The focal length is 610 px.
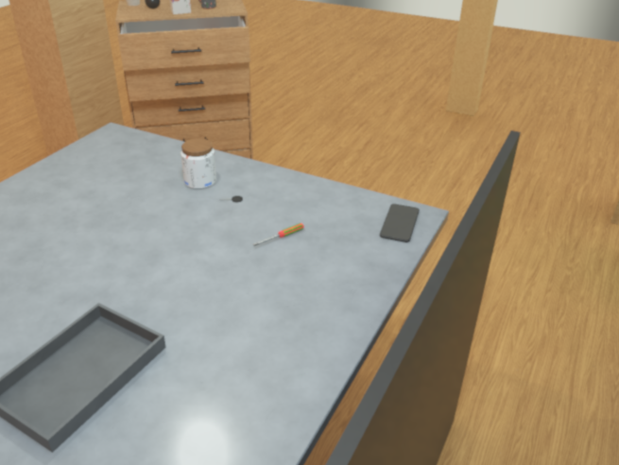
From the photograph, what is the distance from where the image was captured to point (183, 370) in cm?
103.2

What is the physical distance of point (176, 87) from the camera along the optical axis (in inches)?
100.58

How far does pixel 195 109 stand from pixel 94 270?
1.575m

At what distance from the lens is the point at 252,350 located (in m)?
1.075

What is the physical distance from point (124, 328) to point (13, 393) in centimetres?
21.1

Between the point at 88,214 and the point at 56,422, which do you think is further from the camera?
the point at 88,214

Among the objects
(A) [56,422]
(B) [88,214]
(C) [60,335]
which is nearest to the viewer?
(A) [56,422]

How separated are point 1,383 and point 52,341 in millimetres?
105

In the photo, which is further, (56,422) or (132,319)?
(132,319)

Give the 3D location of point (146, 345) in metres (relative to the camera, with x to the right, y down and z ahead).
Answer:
(-0.291, 0.201, 1.074)

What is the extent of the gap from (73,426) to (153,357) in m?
0.178

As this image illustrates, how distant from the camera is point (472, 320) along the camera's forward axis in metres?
1.475

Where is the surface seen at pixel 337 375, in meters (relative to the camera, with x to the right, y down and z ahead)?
(0.047, 0.241, 1.032)

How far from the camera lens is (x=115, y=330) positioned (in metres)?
1.103

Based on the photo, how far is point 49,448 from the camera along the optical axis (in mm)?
892

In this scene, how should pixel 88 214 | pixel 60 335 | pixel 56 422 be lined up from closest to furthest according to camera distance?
pixel 56 422
pixel 60 335
pixel 88 214

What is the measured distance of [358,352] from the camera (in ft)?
3.535

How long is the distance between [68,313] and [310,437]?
530 millimetres

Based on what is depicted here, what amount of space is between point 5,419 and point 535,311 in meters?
1.829

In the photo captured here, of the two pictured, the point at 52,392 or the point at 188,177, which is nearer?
the point at 52,392

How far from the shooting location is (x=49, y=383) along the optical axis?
3.276 ft

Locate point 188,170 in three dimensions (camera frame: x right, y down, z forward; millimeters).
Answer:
(-300, -153, 1492)

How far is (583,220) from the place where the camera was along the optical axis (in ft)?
8.943
